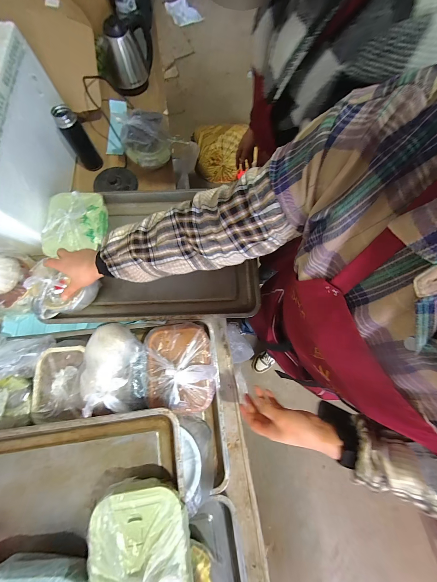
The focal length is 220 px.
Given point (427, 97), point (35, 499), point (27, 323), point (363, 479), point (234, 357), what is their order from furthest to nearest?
point (234, 357) → point (27, 323) → point (35, 499) → point (363, 479) → point (427, 97)

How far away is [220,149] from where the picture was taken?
59.02 inches

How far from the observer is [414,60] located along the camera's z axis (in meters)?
0.23

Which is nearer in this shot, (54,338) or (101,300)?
(54,338)

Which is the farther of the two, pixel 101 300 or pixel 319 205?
pixel 101 300

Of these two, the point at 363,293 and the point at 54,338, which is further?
the point at 54,338

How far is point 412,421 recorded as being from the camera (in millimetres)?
219

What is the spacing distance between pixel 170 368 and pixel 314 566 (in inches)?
51.18

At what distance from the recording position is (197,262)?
1.069ft

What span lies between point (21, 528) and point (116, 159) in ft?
3.21

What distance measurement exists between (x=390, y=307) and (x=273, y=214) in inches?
5.44

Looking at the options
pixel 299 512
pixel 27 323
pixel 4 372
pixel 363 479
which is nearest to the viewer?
pixel 363 479

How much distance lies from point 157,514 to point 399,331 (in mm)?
454

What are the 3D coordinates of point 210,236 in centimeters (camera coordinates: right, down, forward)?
(-1.1, -7.4, 29.4)

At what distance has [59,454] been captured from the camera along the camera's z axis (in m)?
0.44

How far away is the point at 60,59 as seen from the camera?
0.81 m

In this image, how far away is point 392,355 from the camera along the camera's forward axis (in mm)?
214

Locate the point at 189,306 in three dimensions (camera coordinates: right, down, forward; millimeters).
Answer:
(-80, 42, 608)

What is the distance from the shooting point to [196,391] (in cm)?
50.3

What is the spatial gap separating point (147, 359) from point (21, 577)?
1.152 ft

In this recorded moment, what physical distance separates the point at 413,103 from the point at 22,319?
32.05 inches

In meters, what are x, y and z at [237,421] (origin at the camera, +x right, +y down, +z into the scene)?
(0.046, 0.315, 0.551)

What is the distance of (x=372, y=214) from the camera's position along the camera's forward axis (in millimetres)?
184
